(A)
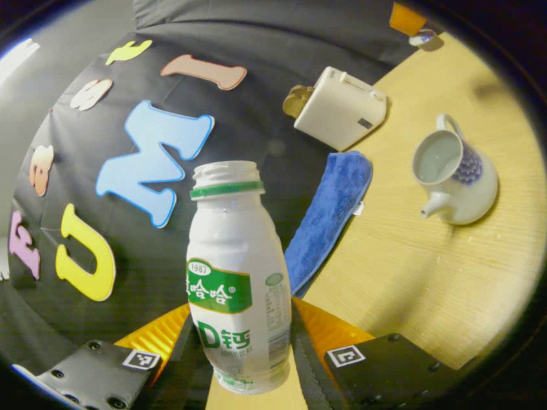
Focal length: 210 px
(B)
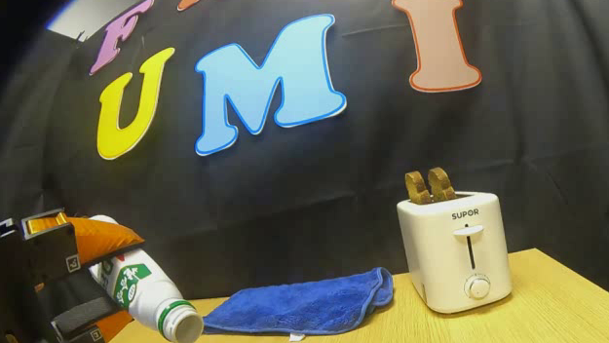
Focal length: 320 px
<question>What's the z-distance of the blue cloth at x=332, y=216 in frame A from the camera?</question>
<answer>The camera is 37.1cm from the blue cloth at x=332, y=216 in frame A.</answer>
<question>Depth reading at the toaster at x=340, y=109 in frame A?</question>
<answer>Somewhere near 39.9cm.</answer>
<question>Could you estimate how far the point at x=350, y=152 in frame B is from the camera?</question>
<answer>Estimated at 65.1cm.</answer>
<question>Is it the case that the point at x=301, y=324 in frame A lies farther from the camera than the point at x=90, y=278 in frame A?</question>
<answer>Nope</answer>
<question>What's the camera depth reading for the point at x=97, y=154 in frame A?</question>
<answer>I'd estimate 47.3cm.</answer>
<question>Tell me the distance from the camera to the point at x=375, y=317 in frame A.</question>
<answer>Close to 17.9cm.</answer>
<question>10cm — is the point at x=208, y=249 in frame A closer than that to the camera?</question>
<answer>Yep</answer>
